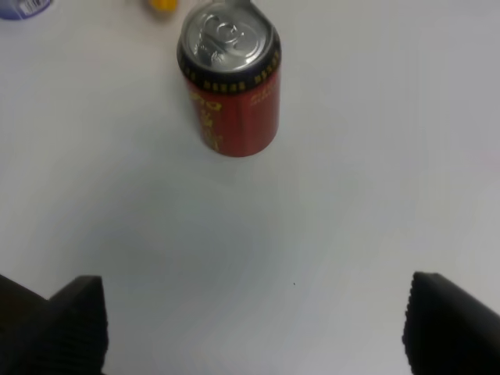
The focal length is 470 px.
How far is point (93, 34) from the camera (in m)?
0.410
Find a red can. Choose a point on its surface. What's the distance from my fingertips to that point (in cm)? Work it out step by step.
Where the fingertips would meet: at (266, 311), depth ≈ 12.0 cm
Red can: at (230, 46), depth ≈ 24.6 cm
Ahead = object depth − fingertip depth = 24.6 − 12.0 = 12.6 cm
Right of the fingertips ≈ -1.4 cm
Down from the fingertips ≈ -10.6 cm
Straight-line distance = √(ahead² + right² + down²) = √(12.6² + (-1.4)² + (-10.6)²) = 16.5 cm
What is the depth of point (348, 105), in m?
0.375
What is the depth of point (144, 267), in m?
0.326
